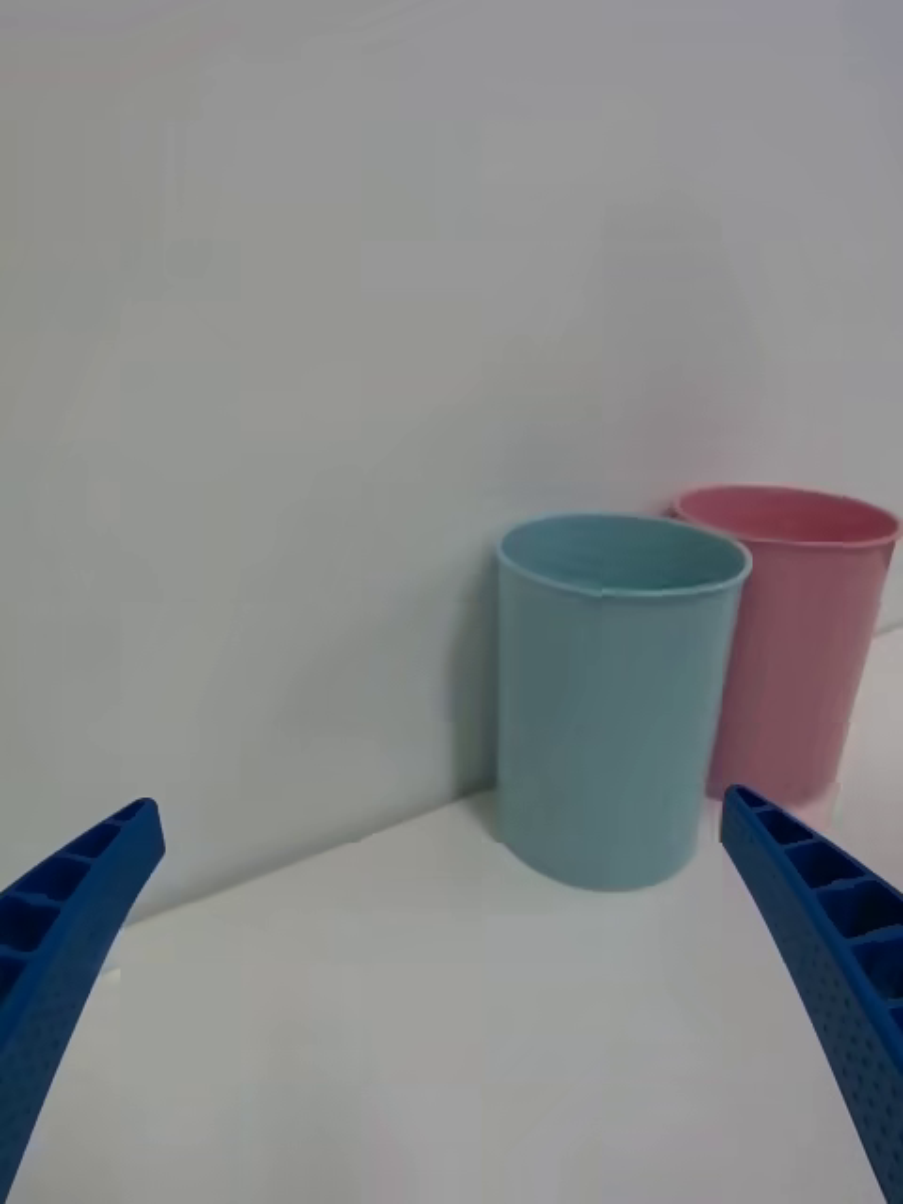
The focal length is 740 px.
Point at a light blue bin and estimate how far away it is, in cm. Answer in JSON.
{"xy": [612, 666], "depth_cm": 43.7}
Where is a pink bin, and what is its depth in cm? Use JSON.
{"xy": [809, 604], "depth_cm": 51.5}
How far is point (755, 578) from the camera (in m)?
0.517
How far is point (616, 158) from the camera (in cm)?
49.9
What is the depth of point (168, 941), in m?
0.471
